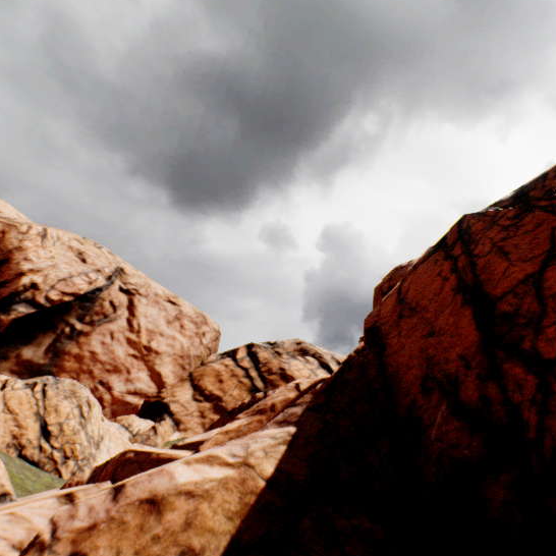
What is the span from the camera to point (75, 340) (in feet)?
103

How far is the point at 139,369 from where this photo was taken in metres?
33.8

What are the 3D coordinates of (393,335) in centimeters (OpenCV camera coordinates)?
(433, 214, 1243)

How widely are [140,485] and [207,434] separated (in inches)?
352

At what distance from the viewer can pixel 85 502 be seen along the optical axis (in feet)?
22.4

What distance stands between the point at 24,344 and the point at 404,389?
1278 inches

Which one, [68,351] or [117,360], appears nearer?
[68,351]

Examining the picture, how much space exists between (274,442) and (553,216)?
9977 millimetres

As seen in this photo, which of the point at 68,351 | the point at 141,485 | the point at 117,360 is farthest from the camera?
the point at 117,360

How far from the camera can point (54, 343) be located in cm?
3042

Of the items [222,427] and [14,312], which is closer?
[222,427]

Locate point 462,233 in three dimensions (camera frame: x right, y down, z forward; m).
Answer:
(6.82, -1.66, 12.04)

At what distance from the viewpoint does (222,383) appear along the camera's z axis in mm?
35157

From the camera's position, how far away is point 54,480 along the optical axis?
55.6 ft

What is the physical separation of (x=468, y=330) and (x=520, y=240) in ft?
9.84

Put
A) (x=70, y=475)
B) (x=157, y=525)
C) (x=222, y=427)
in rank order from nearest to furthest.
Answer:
(x=157, y=525), (x=222, y=427), (x=70, y=475)

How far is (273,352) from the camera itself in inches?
1557

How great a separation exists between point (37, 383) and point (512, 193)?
1076 inches

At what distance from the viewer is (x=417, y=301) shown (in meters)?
12.4

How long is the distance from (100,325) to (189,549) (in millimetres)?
31626

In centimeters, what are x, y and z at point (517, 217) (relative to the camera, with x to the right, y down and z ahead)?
(746, -191, 1014)

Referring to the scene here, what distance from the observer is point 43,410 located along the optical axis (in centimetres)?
1922

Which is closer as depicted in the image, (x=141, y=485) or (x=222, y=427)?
(x=141, y=485)
